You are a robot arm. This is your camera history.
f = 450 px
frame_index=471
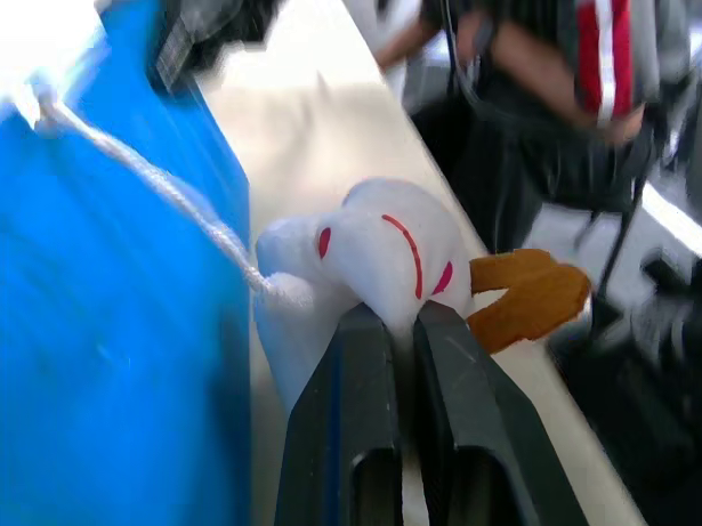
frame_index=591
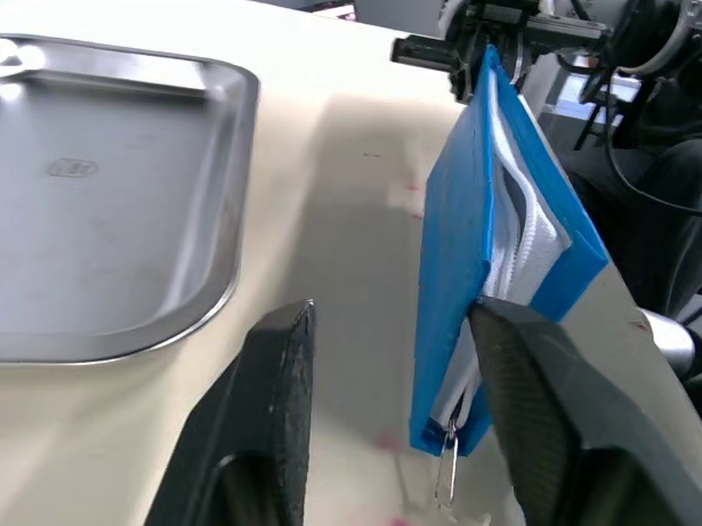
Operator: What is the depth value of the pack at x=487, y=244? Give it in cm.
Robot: 10.6 centimeters.
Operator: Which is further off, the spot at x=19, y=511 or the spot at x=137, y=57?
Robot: The spot at x=137, y=57.
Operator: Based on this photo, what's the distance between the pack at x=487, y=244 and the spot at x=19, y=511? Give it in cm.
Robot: 15.4 centimeters.
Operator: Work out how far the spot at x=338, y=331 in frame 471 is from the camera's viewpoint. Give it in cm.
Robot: 7.5 centimeters.
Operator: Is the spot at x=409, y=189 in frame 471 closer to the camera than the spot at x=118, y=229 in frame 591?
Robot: Yep.
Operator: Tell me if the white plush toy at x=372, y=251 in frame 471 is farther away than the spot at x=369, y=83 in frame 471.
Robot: Nope.
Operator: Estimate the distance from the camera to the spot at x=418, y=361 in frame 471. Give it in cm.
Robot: 7.2 centimeters.
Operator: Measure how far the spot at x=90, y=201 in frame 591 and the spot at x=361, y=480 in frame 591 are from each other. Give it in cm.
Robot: 19.8 centimeters.
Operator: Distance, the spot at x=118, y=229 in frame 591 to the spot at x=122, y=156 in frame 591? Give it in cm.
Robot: 7.6 centimeters.
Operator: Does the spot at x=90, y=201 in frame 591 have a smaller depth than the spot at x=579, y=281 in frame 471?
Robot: Nope.
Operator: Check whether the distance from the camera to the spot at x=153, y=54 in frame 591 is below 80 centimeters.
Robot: Yep.
